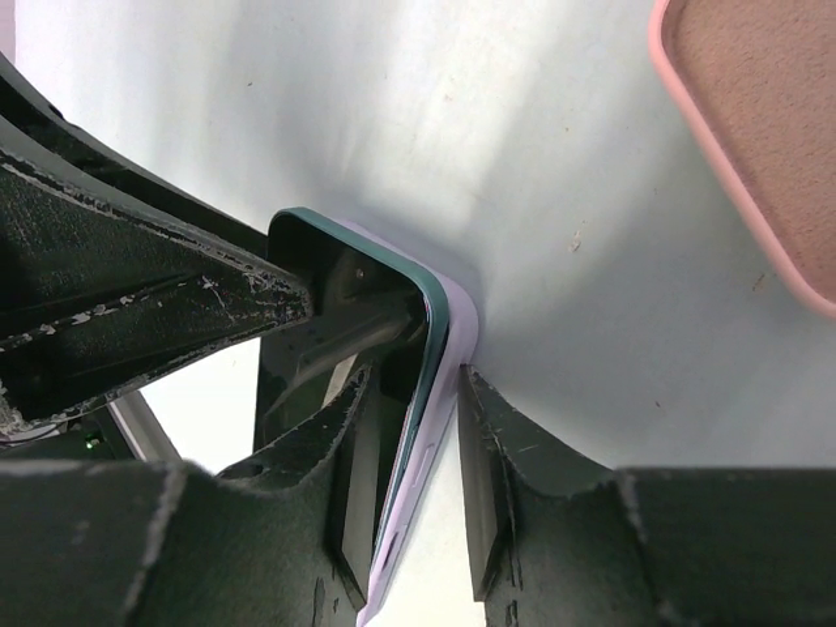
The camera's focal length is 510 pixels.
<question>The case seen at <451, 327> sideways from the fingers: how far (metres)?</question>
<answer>To be in line with the case seen at <451, 327>, the fingertips should slide 0.009 meters right.</answer>
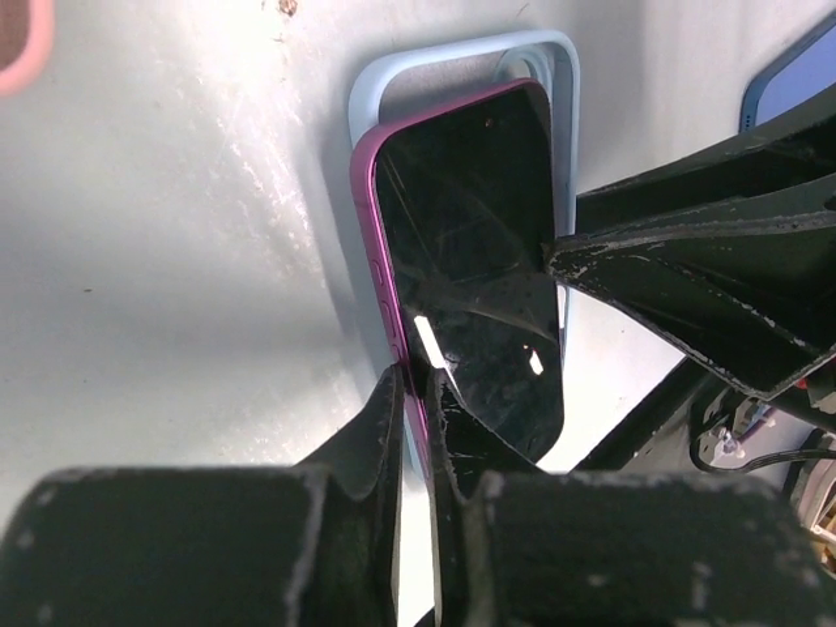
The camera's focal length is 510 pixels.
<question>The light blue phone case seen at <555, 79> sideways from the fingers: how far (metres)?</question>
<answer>To be in line with the light blue phone case seen at <555, 79>, the fingertips should slide 0.045 meters right.</answer>
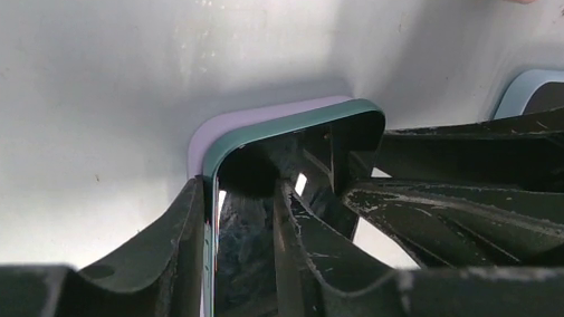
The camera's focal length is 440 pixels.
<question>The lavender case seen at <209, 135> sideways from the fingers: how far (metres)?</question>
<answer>To be in line with the lavender case seen at <209, 135>, the fingertips should slide 0.010 meters left.</answer>
